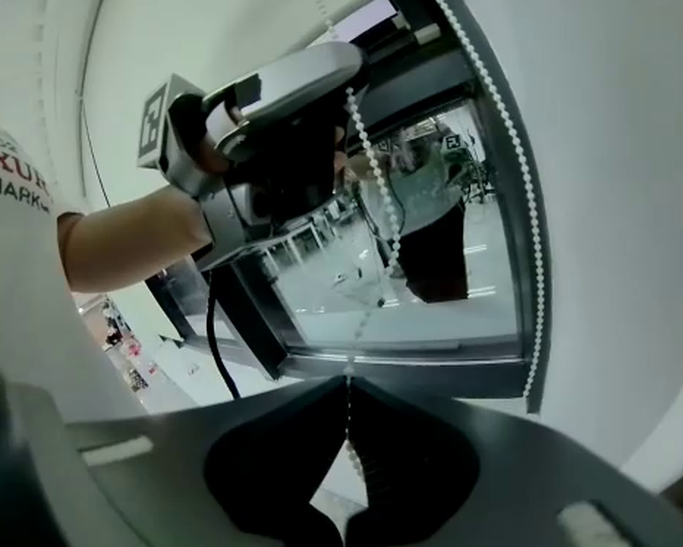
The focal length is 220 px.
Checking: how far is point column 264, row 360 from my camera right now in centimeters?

About 84 centimeters.

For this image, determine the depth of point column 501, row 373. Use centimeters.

About 43 centimeters.

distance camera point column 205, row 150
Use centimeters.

About 12 centimeters.

